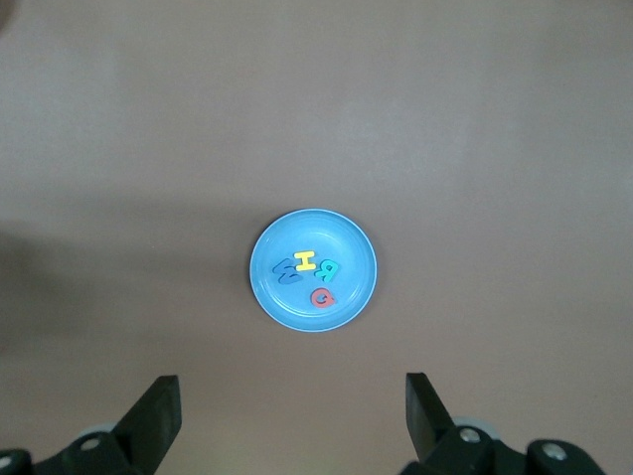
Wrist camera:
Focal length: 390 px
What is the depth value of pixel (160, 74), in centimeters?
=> 56.8 centimeters
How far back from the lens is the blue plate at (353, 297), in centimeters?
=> 61.8 centimeters
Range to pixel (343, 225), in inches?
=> 23.4 inches
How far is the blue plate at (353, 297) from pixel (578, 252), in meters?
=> 0.377 meters
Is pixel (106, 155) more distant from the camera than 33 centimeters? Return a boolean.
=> True
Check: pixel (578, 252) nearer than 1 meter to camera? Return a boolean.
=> True
